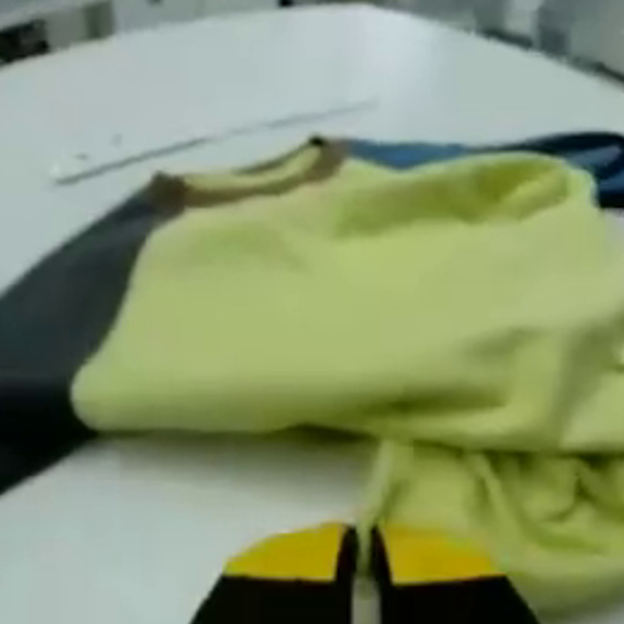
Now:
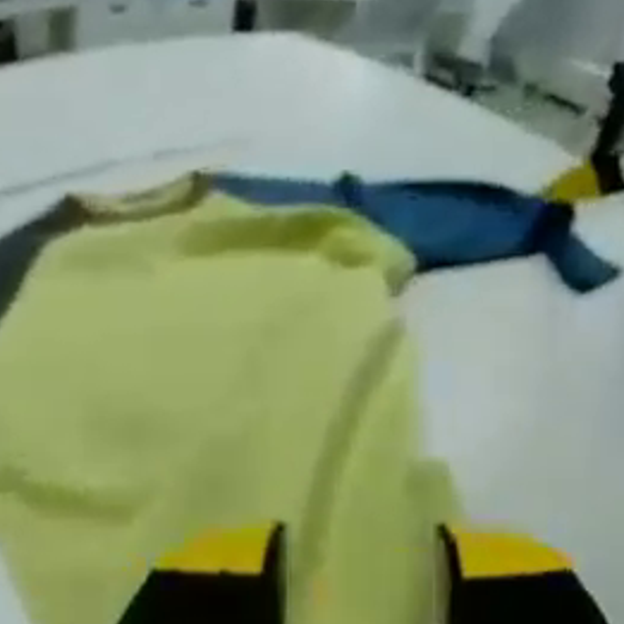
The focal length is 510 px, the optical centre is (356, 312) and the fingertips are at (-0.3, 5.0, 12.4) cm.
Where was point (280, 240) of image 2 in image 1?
[463, 206]
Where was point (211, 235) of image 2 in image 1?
[370, 207]
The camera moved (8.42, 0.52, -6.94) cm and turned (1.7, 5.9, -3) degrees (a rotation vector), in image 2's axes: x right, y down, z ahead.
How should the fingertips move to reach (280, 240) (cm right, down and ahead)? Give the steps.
In image 1: (463, 206)
Lens distortion: small
Without the rotation = (463, 206) rotated by (-1.7, -5.9, 3) degrees = (414, 228)
Disparity in x = 414 - 280 = 134 px
Pixels from centre = 414 - 356 = 58 px
Depth = (focal length * move right - pixels from centre * move ahead) / disparity = (510 * 8.42 - 58 * (-6.94)) / 134 = (4294.2 - (-402.52)) / 134 = 4696.72 / 134 = 35.1 cm
Right of the camera = (x - centre x) * depth / focal length = (280 - 356) * 35.1 / 510 = -5.2 cm
Down from the camera = (y - centre y) * depth / focal length = (240 - 312) * 35.1 / 510 = -5.0 cm
From the fingertips = (right, down, depth) - fingertips = (-5.2, -5.0, 35.1) - (-0.3, 5.0, 12.4) = (-4.9, -10.0, 22.7) cm
Between the fingers? no
